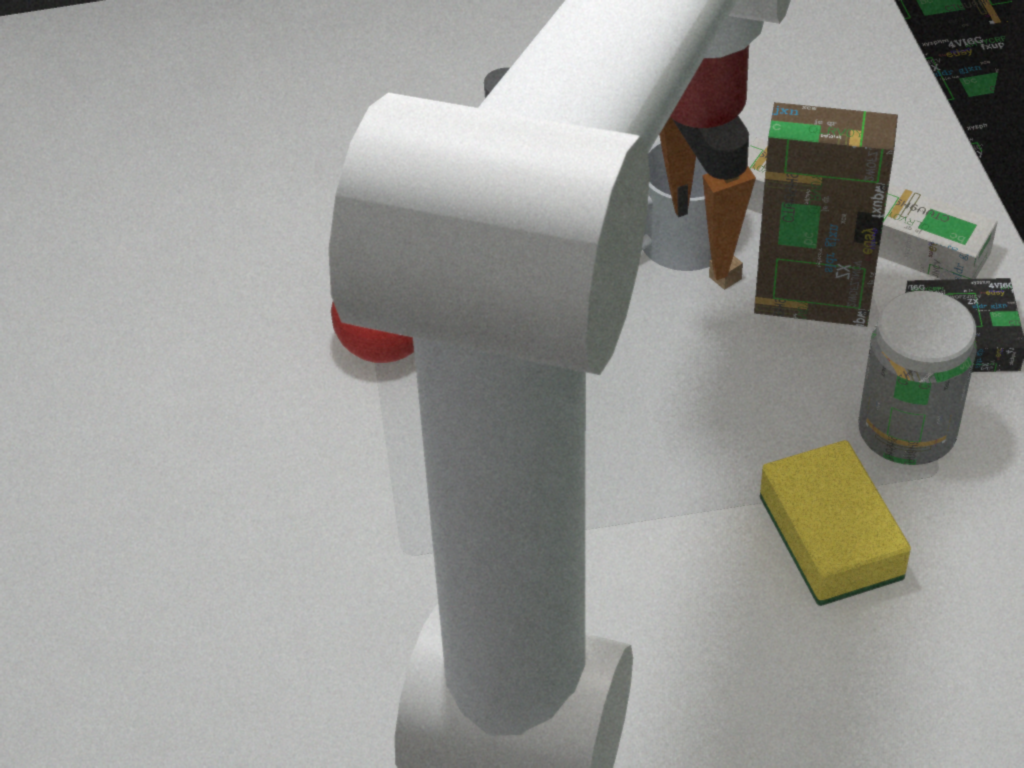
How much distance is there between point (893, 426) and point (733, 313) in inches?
7.37

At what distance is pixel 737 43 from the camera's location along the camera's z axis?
110.4cm

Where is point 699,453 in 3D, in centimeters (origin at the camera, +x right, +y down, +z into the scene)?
(13.7, 5.1, 133.6)

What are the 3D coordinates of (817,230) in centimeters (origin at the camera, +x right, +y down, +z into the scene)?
(22.4, -11.3, 134.1)

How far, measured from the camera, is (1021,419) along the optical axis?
1343mm

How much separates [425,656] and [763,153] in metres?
0.675

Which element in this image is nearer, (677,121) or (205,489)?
(677,121)

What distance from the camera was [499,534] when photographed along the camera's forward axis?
0.819m

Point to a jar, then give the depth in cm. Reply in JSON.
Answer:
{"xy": [917, 377], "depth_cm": 124.4}

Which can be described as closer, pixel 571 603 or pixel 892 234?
pixel 571 603

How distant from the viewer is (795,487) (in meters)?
1.265

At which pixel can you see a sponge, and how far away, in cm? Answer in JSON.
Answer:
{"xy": [834, 522], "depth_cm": 124.4}

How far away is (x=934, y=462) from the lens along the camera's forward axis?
132.1 centimetres

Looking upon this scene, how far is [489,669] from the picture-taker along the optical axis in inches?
35.30

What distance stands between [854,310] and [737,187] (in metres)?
0.247

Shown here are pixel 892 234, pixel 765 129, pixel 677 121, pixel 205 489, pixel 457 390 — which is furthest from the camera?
pixel 765 129

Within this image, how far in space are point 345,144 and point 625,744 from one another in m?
0.625

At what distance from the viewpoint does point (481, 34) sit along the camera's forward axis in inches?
65.38

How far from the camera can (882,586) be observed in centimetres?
125.2
